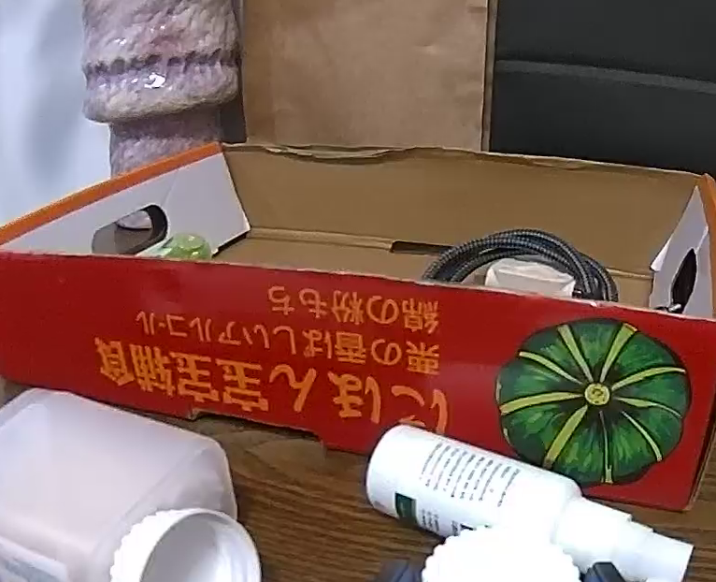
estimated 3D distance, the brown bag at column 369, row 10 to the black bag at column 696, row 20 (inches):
9.0
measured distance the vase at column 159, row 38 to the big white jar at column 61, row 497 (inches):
16.1
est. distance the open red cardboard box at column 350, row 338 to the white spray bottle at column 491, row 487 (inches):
2.7
